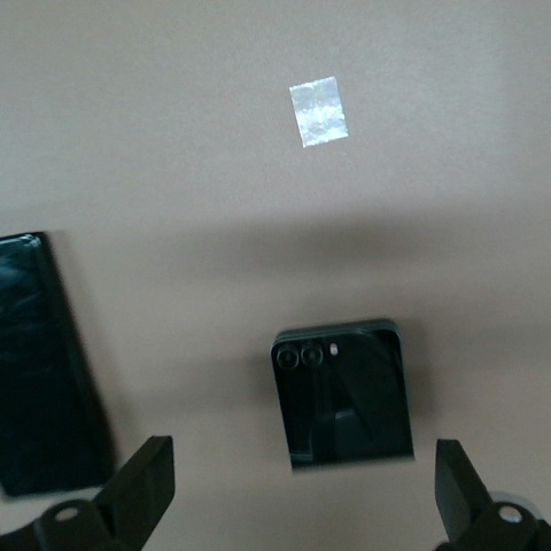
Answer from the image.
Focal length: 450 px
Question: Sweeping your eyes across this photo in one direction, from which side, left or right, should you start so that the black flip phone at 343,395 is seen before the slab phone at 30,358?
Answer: right

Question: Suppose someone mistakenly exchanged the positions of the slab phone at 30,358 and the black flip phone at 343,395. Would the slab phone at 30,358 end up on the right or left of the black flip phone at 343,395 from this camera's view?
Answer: right

